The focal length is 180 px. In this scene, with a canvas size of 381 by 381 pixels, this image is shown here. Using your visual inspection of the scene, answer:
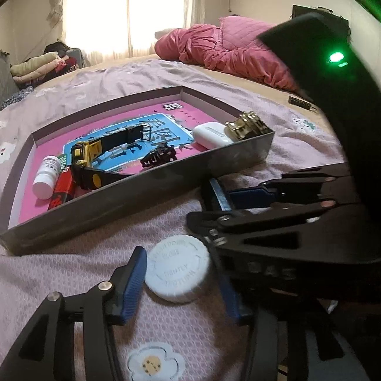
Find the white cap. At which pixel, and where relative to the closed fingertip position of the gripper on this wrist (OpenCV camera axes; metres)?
(178,268), offset (0.000, 0.000, -0.030)

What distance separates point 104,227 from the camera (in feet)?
0.448

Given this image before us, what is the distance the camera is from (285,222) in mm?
72

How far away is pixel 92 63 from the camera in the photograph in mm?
1832

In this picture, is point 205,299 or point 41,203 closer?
point 205,299

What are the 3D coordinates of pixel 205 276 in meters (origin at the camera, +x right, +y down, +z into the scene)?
(0.009, 0.048, 0.093)

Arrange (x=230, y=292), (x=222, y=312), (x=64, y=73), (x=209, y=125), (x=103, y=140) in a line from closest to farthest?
1. (x=230, y=292)
2. (x=222, y=312)
3. (x=103, y=140)
4. (x=209, y=125)
5. (x=64, y=73)

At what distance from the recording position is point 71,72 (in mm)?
1071

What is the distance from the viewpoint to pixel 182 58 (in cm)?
76.9

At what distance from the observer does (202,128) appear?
0.196m

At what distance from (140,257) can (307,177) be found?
0.135 meters

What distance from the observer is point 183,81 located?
1.602ft

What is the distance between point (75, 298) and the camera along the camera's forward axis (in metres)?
0.058

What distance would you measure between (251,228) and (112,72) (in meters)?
0.817

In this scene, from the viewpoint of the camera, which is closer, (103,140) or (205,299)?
(205,299)

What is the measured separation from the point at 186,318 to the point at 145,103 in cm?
33.1

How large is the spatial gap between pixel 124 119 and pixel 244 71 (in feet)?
2.139

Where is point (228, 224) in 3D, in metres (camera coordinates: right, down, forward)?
(0.019, 0.017, 0.089)
